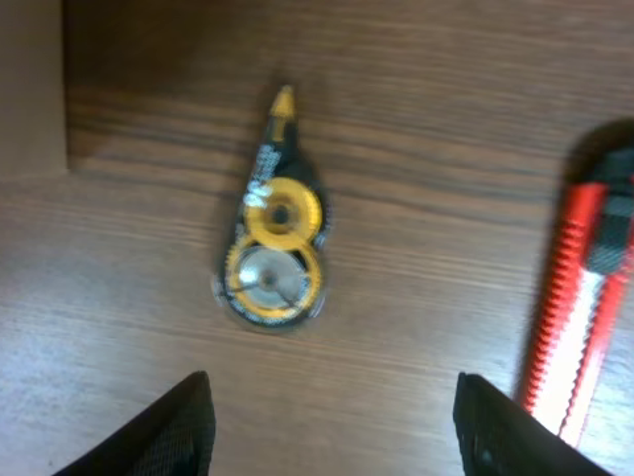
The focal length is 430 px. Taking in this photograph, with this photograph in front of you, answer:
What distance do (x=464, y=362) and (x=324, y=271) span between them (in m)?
0.073

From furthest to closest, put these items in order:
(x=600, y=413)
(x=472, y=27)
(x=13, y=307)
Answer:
(x=13, y=307), (x=600, y=413), (x=472, y=27)

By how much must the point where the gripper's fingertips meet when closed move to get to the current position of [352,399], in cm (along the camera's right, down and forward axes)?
(1.2, 4.0, 10.2)

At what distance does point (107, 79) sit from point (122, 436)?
15.9 cm

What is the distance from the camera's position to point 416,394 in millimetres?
192

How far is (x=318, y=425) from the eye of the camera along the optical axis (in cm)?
20.3

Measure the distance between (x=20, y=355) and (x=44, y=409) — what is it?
0.102 feet

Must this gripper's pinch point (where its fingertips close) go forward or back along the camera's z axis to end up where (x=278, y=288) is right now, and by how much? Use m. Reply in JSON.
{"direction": "forward", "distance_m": 0.082}

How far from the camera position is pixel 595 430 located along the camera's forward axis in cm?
18.2

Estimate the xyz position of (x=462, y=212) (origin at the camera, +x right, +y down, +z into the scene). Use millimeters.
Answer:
(59, -10, 170)

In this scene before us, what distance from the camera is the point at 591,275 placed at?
0.160m

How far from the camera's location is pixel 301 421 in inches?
8.03

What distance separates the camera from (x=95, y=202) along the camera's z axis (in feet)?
0.637

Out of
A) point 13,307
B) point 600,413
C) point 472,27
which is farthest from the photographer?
point 13,307

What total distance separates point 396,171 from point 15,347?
0.674ft

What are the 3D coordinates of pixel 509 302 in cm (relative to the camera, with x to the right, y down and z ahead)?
(8.1, 2.7, 17.5)

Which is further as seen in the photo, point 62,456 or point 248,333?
point 62,456

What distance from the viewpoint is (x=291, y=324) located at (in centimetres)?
18.7

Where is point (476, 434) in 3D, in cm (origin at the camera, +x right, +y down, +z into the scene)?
(3.1, 3.7, 8.0)

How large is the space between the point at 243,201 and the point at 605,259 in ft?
0.463

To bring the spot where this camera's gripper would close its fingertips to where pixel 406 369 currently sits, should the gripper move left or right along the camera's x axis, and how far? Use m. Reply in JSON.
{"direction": "right", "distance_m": 0.036}

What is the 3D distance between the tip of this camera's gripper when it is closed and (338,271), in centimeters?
9.1

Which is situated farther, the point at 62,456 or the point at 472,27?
the point at 62,456

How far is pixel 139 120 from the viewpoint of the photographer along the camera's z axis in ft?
0.598

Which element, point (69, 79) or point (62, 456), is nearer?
point (69, 79)

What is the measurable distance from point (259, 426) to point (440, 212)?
13.3cm

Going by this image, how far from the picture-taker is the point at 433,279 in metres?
0.178
